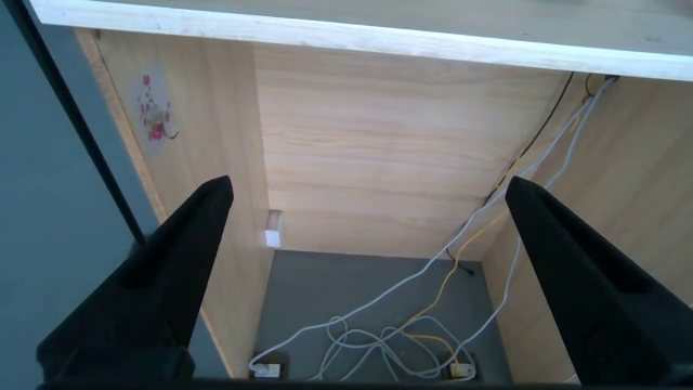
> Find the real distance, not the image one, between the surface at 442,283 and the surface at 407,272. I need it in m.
0.115 m
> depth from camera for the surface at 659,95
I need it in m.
0.646 m
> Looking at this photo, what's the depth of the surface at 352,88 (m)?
0.800 m
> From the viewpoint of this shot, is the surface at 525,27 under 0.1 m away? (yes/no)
no
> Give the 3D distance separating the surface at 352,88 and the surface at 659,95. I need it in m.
0.561 m
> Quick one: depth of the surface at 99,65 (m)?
0.282 m
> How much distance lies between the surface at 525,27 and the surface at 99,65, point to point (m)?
0.319 m
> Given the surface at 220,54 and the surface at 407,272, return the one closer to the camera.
the surface at 220,54
